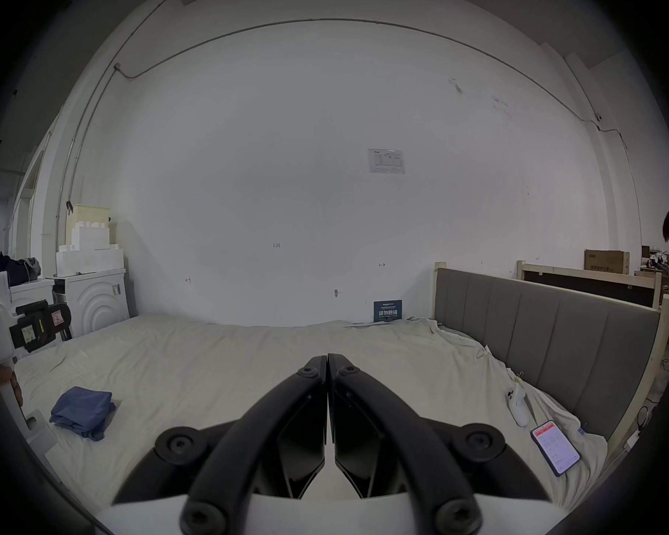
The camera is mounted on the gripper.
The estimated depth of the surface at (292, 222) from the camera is 117.0 cm.
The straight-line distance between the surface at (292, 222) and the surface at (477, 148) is 145.1 cm.
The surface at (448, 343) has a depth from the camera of 72.8 cm.
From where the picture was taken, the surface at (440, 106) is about 113.3 cm away.
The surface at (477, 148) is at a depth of 116.5 cm.
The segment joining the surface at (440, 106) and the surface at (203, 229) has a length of 187.8 cm.
